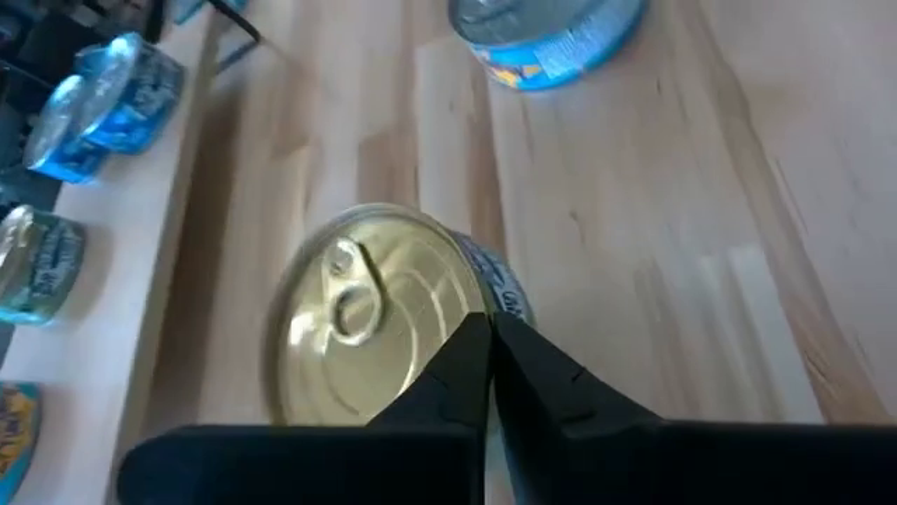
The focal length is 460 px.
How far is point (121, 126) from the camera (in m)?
0.312
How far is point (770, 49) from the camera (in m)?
0.162
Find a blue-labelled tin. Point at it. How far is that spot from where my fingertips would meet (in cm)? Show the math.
Where the fingertips would meet: at (493, 336), depth ≈ 11.0 cm
Blue-labelled tin: at (132, 98), depth ≈ 30.7 cm
Ahead = object depth - fingertip depth = 30.7 - 11.0 = 19.7 cm
Right of the fingertips ≈ -22.8 cm
Down from the fingertips ≈ -12.7 cm
Total distance = sqrt(ahead^2 + right^2 + down^2) = sqrt(19.7^2 + (-22.8)^2 + (-12.7)^2) = 32.7 cm
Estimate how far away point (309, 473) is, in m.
0.036
